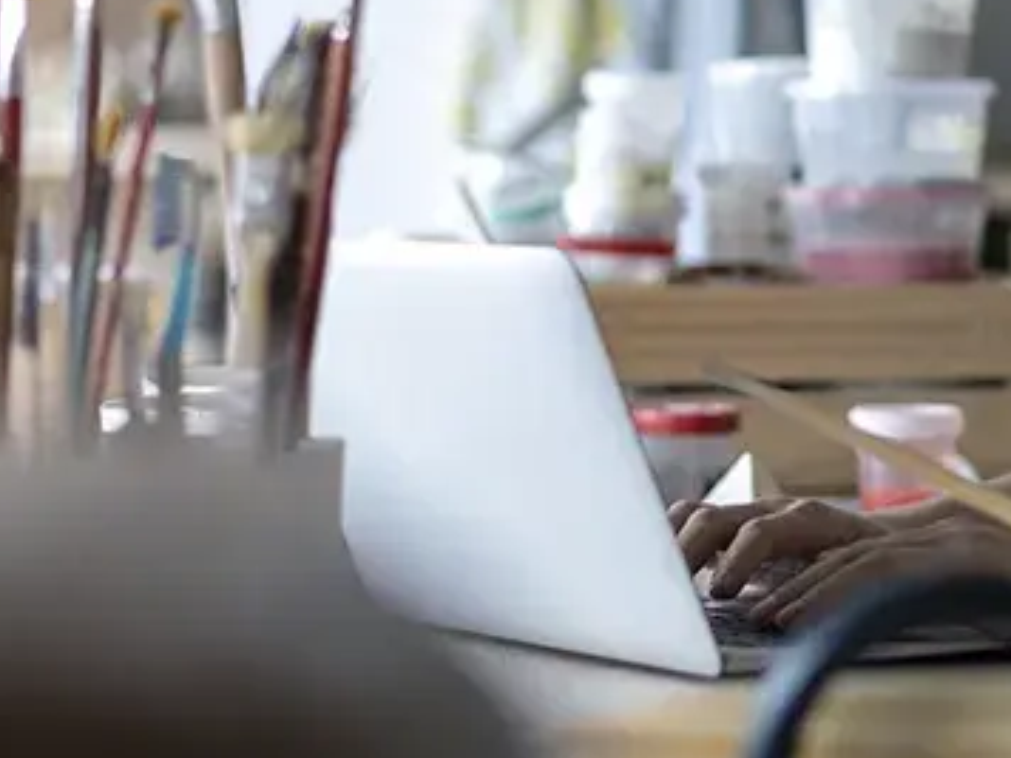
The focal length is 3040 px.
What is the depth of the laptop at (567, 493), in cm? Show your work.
Opposite edges: (332, 254), (771, 654)
True size across the view ≈ 24.0 cm
Size in pixels = sqrt((771 - 332)^2 + (654 - 254)^2) = 594 px
Distance = focal length * true size / size in pixels = 3040 * 24.0 / 594 = 122.8 cm
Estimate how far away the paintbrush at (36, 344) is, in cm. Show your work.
Opposite edges: (46, 209), (33, 448)
True size across the view ≈ 9.0 cm
Size in pixels = sqrt((46 - 33)^2 + (448 - 209)^2) = 239 px
Distance = focal length * true size / size in pixels = 3040 * 9.0 / 239 = 114.5 cm
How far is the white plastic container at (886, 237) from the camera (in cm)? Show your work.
Opposite edges: (790, 229), (985, 224)
True size across the view ≈ 15.7 cm
Size in pixels = sqrt((985 - 790)^2 + (229 - 224)^2) = 195 px
Distance = focal length * true size / size in pixels = 3040 * 15.7 / 195 = 244.8 cm
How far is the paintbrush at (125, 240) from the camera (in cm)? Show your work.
Opposite edges: (166, 1), (88, 429)
True size across the view ≈ 17.0 cm
Size in pixels = sqrt((166 - 88)^2 + (429 - 1)^2) = 435 px
Distance = focal length * true size / size in pixels = 3040 * 17.0 / 435 = 118.8 cm
